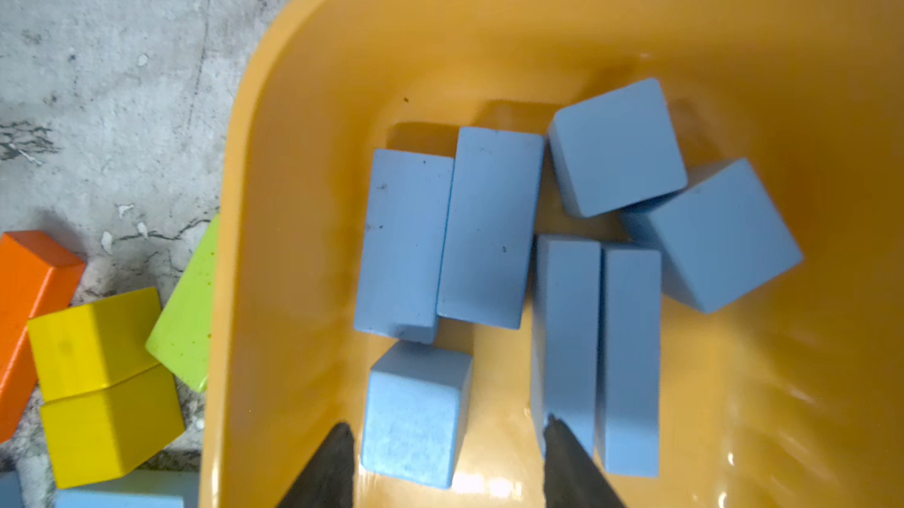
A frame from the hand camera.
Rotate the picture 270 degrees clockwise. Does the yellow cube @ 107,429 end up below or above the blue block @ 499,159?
Below
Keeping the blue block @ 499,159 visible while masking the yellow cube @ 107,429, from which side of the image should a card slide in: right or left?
Left
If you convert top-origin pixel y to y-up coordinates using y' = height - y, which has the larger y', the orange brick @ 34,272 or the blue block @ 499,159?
The blue block
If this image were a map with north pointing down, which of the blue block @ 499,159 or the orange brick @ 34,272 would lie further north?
The orange brick
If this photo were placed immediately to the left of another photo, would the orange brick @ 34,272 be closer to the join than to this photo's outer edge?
No
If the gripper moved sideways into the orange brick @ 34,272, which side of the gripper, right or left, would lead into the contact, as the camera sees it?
Left
